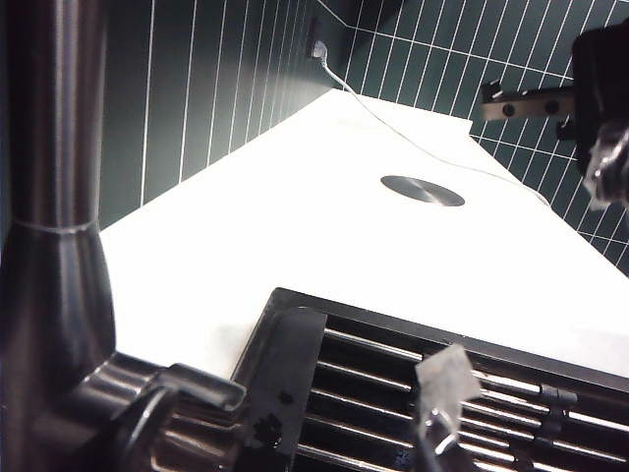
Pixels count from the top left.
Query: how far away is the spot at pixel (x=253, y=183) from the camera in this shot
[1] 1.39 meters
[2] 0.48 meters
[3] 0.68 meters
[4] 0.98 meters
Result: 3
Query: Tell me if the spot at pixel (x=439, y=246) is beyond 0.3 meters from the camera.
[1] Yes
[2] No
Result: 1
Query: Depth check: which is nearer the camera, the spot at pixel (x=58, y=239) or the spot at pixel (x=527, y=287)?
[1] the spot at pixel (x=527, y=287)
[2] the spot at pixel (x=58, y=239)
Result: 2
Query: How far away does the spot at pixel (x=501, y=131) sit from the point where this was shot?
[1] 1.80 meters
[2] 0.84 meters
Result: 1
